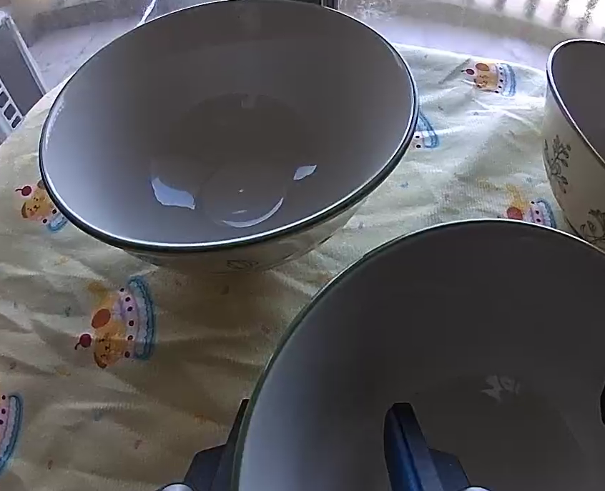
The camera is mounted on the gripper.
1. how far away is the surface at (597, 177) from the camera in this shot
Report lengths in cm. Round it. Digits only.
13
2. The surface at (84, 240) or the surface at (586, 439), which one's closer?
surface at (586, 439)
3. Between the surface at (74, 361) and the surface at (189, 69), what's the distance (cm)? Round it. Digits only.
13
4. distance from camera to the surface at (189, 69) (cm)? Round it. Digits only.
17
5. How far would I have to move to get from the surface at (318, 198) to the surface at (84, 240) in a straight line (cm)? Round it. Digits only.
11
